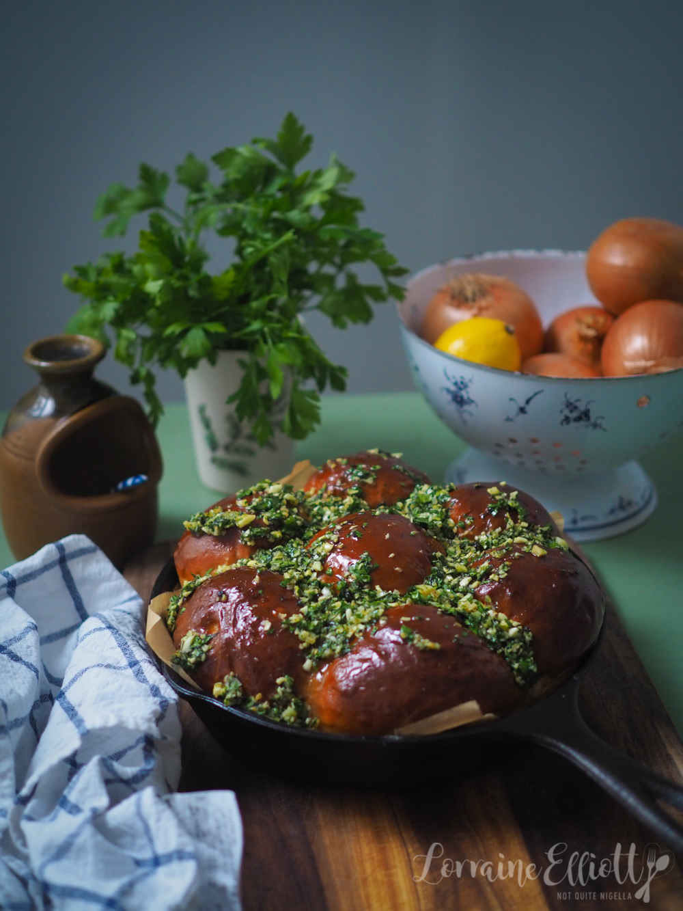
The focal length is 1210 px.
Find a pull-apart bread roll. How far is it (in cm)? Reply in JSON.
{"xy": [378, 599], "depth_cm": 68.5}
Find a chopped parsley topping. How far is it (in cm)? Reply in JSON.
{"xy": [368, 601], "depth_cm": 68.4}
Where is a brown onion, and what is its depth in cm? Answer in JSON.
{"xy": [486, 305], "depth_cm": 92.6}
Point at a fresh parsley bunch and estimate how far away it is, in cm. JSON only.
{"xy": [253, 288], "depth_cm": 86.9}
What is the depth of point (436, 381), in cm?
88.2
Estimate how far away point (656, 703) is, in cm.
73.6
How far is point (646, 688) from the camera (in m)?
0.747
